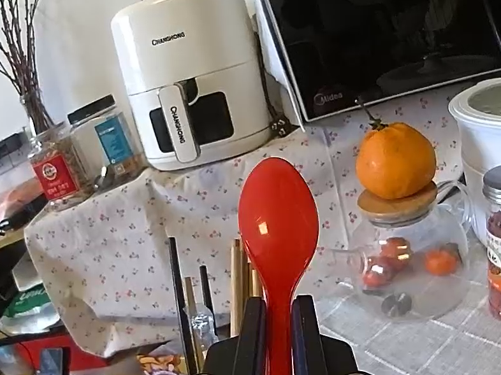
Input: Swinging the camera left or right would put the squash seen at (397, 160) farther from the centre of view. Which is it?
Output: left
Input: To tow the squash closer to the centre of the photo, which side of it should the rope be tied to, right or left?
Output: left
